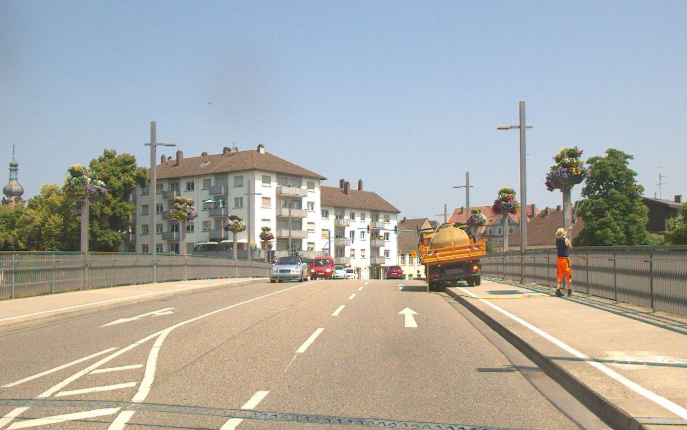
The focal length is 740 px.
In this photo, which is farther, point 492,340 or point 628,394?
point 492,340

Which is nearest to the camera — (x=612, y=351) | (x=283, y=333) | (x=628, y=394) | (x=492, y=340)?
(x=628, y=394)

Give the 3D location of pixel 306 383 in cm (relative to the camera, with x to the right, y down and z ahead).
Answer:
(-42, 183, 837)

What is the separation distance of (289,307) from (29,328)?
631cm

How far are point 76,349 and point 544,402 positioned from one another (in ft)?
25.3

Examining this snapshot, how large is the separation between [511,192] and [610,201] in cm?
4229

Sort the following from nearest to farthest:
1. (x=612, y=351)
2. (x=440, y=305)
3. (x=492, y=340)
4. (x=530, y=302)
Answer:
(x=612, y=351), (x=492, y=340), (x=530, y=302), (x=440, y=305)

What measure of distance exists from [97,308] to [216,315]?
12.0 ft

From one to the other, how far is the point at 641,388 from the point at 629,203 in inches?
2719

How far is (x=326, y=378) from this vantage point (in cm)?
876

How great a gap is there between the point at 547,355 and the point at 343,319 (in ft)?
22.5

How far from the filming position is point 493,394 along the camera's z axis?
25.7 feet

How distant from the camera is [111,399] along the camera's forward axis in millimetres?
7369

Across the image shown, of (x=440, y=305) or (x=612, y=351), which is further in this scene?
(x=440, y=305)

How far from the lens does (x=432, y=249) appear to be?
93.0 feet

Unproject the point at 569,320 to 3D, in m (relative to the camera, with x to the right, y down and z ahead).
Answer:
(4.26, 1.90, 13.77)

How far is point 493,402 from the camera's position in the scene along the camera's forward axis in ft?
24.6

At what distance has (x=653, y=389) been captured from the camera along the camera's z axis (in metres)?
7.14

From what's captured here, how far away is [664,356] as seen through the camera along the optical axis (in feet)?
30.1

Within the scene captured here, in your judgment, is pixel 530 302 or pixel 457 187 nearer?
pixel 530 302

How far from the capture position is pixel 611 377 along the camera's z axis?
7849 millimetres

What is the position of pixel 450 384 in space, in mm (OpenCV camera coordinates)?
(1215, 1833, 8334)

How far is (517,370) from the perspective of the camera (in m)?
9.32
